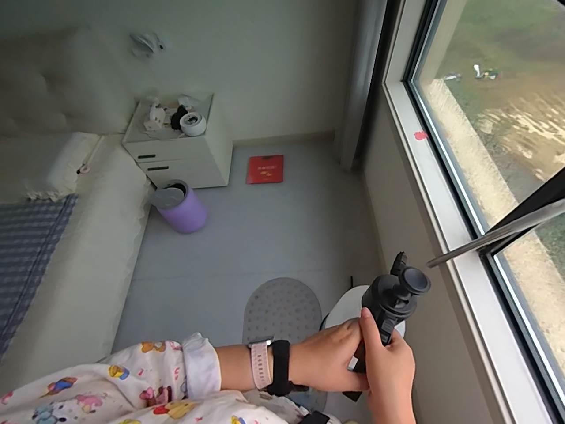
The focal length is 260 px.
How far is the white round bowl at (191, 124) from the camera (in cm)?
153.9
